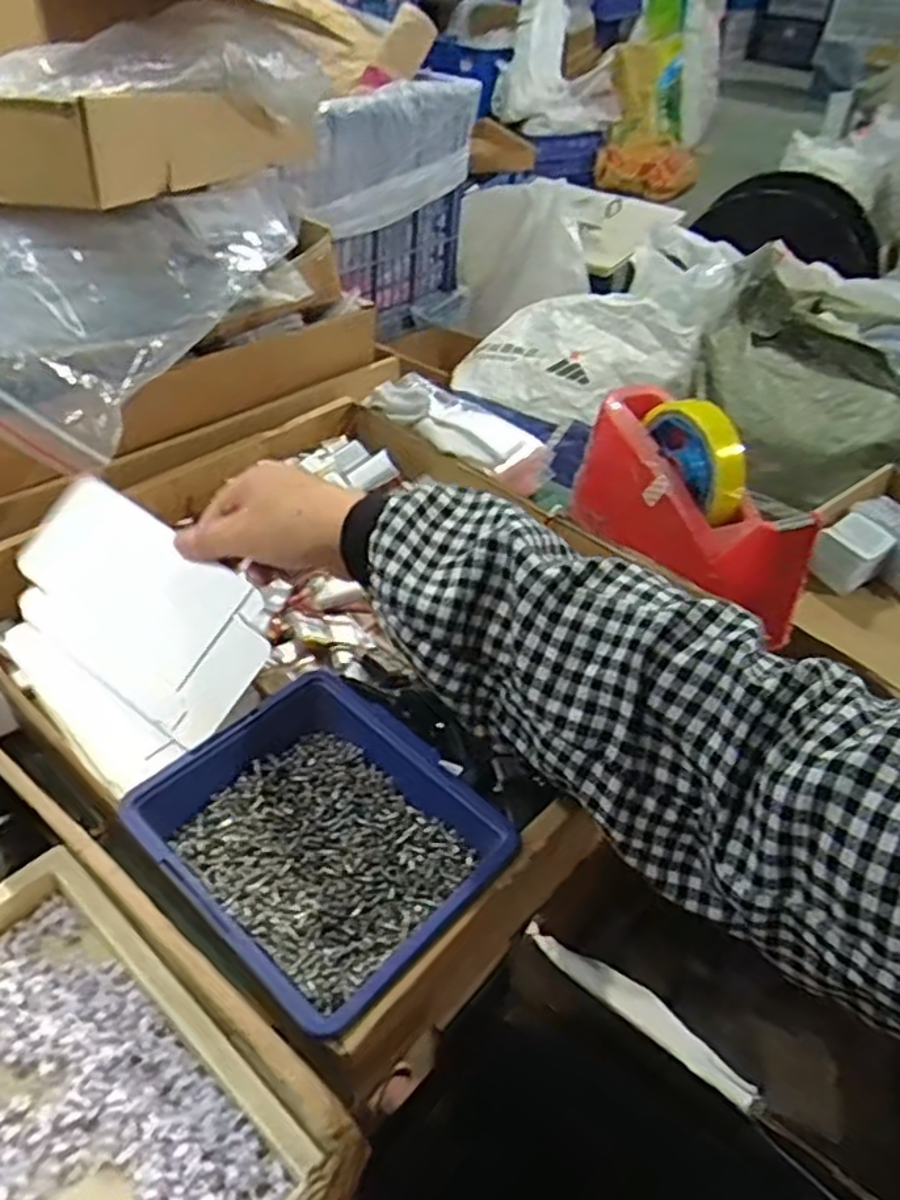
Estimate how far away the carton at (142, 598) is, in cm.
46.2
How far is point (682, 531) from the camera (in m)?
0.524
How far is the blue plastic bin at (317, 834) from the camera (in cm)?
37.3
